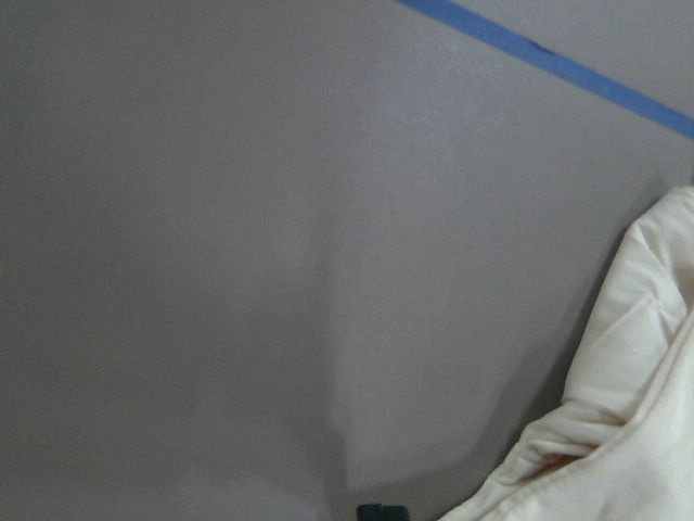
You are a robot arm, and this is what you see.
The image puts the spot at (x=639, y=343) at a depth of 19.4 cm.
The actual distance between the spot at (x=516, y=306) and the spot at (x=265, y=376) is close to 10.2 cm.
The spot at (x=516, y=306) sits 20.1 cm from the camera.
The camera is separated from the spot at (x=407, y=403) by 18.3 cm.
